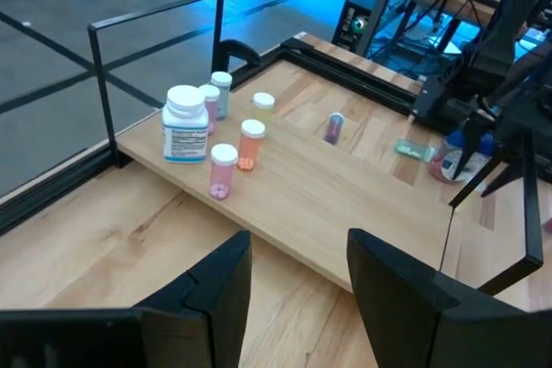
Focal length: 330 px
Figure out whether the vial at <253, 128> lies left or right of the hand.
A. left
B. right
A. left
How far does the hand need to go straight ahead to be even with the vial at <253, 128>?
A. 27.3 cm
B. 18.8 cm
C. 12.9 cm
A. 27.3 cm
